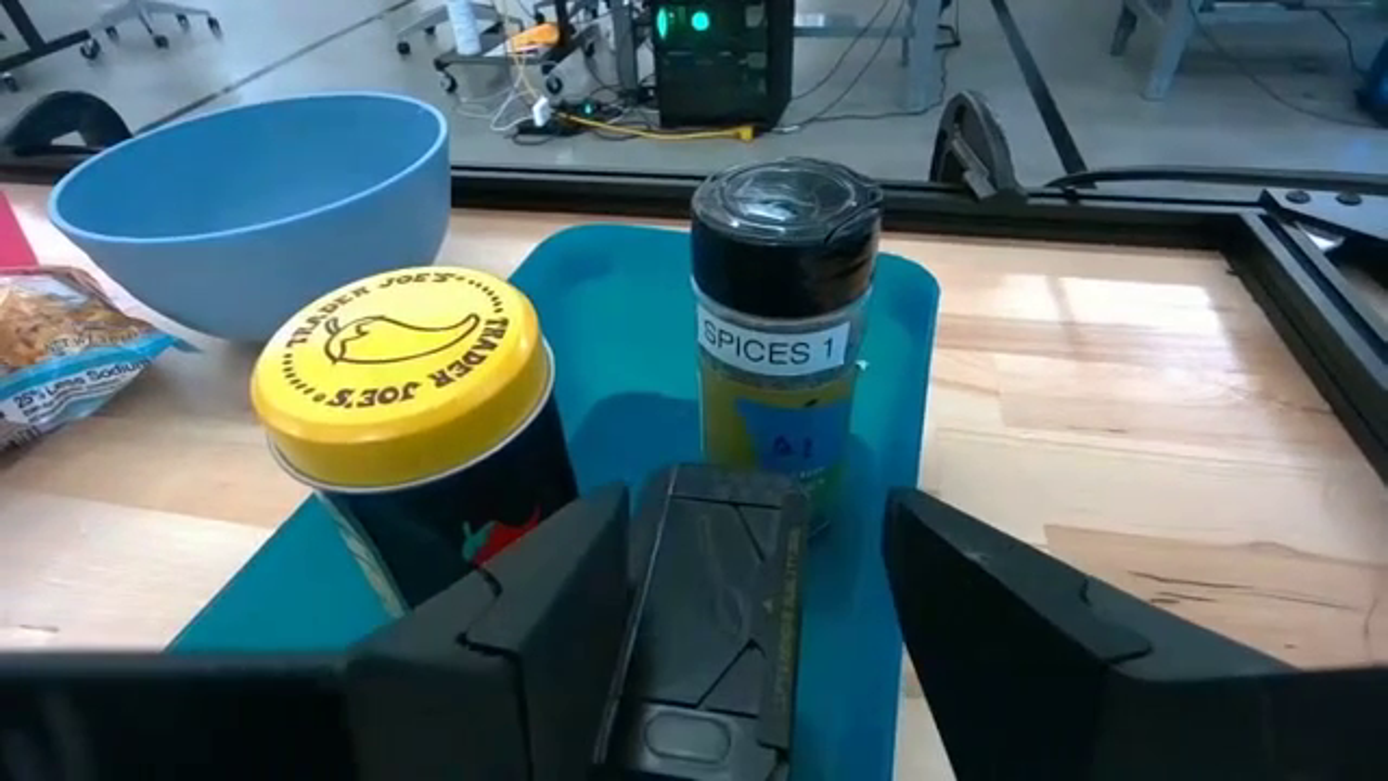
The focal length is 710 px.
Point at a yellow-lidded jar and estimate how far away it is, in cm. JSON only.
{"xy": [413, 413], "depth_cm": 10.8}
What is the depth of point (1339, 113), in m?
2.609
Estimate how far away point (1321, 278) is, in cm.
28.8
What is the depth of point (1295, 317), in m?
0.281
